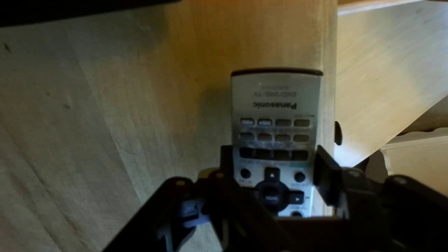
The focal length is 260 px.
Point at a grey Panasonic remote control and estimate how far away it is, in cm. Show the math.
Position in the image: (274, 93)
Edge pixels: (232, 141), (315, 143)
Apparent span = √((315 − 232)² + (143 − 141)²) = 83 px
Actual span ≈ 4.8 cm
Distance from the camera = focal length × actual span / apparent span = 260 × 4.8 / 83 = 15.0 cm
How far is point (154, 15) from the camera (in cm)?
17.6
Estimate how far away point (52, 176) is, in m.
0.25
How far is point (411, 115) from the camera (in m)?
0.59
